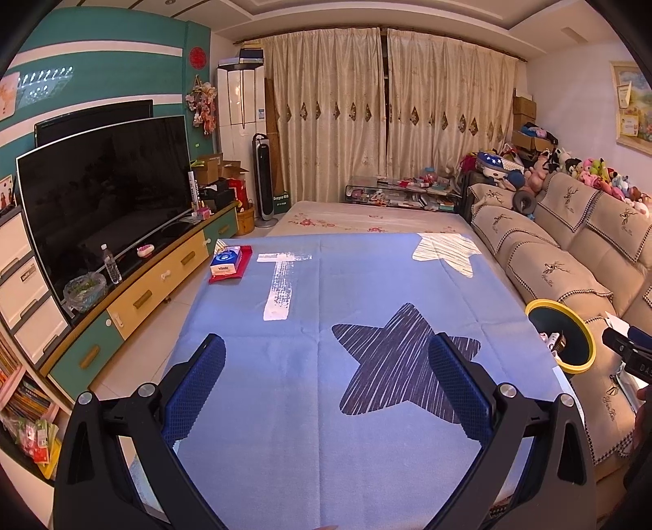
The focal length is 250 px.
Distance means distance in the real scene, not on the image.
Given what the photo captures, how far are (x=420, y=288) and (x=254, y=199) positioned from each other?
240.6cm

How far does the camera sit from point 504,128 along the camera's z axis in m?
2.00

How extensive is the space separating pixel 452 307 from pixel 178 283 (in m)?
1.65

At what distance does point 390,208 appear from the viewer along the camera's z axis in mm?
2454

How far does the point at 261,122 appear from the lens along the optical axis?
2258 millimetres

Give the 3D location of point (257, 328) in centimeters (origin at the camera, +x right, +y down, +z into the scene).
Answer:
(-9.9, 8.9, 36.0)

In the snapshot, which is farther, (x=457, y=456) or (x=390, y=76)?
(x=390, y=76)

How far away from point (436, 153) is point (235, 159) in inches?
88.47

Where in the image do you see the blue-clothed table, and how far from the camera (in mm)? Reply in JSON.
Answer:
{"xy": [310, 408], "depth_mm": 253}

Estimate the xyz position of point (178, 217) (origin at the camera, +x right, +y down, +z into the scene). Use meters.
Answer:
(-1.160, -0.412, 1.734)

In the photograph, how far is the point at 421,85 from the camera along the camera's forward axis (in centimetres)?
207.1

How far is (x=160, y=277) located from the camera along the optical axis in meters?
1.34

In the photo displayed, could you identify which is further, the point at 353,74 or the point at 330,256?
the point at 353,74

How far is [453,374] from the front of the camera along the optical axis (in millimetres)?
81

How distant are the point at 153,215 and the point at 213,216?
0.50 meters

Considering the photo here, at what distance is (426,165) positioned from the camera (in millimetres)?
2623

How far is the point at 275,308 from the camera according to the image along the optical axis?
0.40 metres

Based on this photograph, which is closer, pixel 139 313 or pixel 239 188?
pixel 139 313
